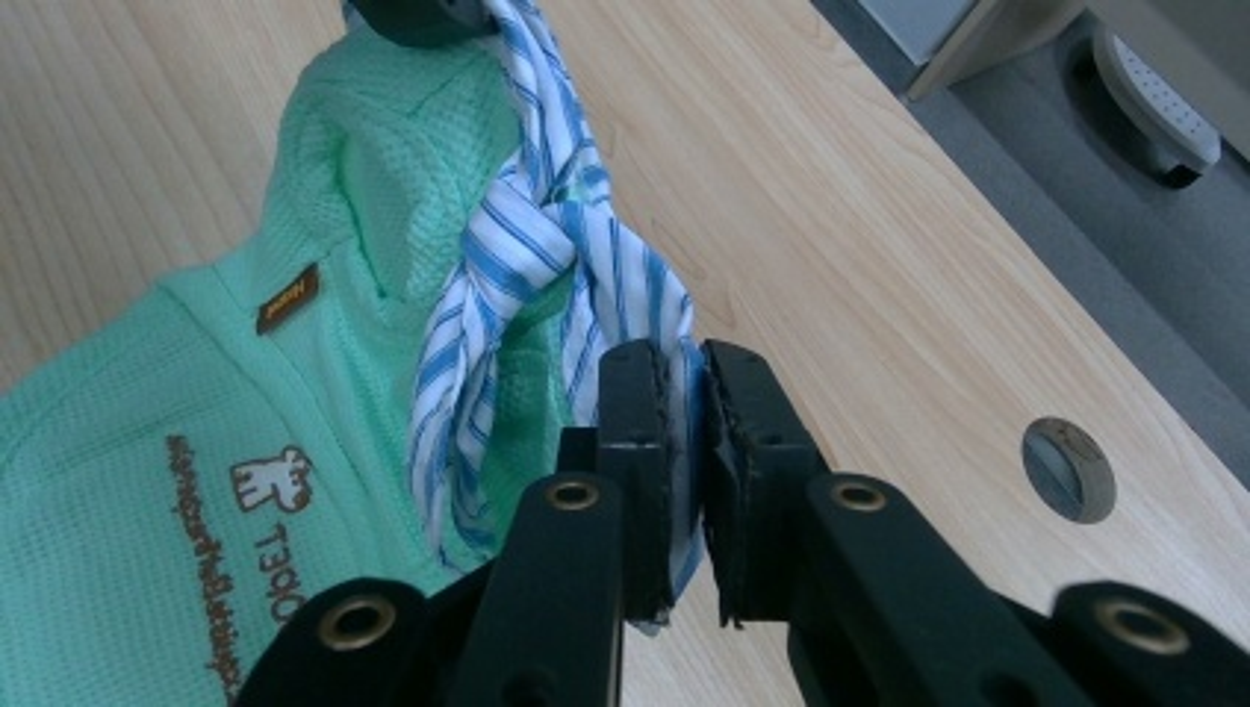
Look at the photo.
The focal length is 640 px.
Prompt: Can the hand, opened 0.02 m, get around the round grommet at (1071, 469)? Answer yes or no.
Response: no

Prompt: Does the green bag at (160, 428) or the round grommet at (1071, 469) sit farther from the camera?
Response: round grommet

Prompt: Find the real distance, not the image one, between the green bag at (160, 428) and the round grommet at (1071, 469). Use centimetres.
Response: 35.7

